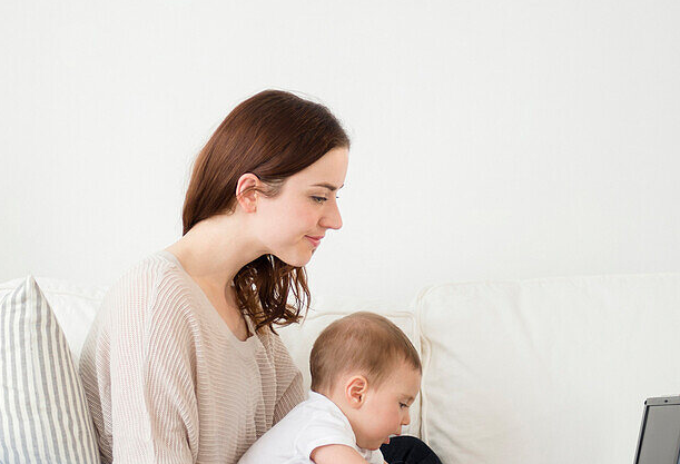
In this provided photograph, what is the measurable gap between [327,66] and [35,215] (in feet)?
2.62

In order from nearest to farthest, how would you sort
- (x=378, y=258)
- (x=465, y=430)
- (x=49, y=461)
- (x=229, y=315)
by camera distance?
(x=49, y=461)
(x=229, y=315)
(x=465, y=430)
(x=378, y=258)

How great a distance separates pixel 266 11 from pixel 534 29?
2.11ft

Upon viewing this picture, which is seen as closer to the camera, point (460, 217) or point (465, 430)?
point (465, 430)

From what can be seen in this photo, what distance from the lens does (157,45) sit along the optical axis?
214 centimetres

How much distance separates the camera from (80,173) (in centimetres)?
212

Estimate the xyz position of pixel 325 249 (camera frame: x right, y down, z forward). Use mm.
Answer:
(-35, 41, 2083)

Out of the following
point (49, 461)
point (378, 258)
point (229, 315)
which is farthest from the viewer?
point (378, 258)

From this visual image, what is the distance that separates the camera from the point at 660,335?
1.73 meters

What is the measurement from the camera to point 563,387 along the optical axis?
1674mm

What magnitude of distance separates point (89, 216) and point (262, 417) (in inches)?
35.4

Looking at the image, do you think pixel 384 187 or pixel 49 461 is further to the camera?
pixel 384 187

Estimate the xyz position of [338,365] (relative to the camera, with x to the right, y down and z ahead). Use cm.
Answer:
(0, 22, 144)

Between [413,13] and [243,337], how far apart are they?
3.49ft

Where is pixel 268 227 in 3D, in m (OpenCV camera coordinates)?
(-0.11, -0.01, 1.36)

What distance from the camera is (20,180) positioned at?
2.12 m

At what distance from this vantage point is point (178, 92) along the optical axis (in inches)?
83.6

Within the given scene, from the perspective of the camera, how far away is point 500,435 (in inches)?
64.9

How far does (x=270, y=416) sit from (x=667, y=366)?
0.76 metres

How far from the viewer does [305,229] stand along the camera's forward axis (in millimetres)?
1384

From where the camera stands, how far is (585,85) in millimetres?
2127

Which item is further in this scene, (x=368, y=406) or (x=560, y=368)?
(x=560, y=368)

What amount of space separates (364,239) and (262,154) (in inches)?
30.9
